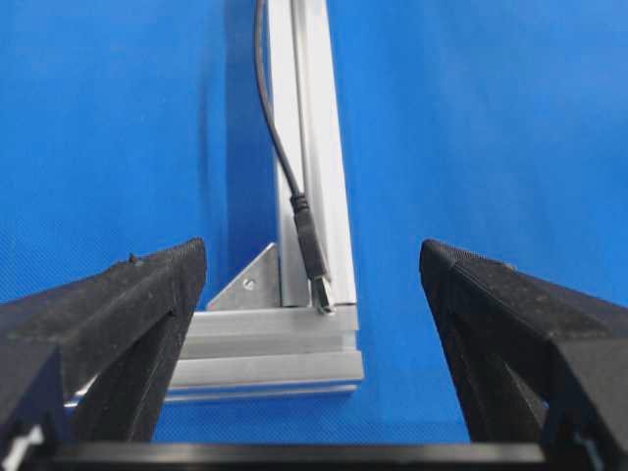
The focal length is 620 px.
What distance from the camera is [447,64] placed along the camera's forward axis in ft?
1.159

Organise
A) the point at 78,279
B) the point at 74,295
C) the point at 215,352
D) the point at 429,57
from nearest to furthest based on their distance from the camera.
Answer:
the point at 74,295 < the point at 215,352 < the point at 78,279 < the point at 429,57

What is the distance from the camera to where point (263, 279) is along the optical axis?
0.866 feet

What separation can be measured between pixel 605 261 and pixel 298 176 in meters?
0.159

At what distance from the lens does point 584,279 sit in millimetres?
302

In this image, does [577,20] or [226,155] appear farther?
[577,20]

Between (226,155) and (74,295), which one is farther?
(226,155)

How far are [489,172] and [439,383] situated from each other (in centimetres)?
11.6

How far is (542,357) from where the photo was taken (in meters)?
0.087

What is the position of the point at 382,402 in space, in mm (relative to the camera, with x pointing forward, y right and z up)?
(267, 34, -73)

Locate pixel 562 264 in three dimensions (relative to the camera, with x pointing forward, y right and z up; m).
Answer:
(0.304, 0.127, -0.016)

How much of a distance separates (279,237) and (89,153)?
0.110 metres

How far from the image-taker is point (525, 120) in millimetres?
341

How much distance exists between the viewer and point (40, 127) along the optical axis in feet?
1.018

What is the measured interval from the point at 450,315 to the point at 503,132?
225 millimetres

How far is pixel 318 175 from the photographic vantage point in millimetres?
279

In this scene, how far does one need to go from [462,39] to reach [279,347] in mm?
219

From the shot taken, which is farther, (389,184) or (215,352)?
(389,184)

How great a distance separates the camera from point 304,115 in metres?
0.298

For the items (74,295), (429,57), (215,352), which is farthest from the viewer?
(429,57)

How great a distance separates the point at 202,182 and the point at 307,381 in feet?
0.376

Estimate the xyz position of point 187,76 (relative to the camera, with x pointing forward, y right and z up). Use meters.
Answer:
(0.332, -0.061, 0.083)

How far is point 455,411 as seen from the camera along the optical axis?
268mm
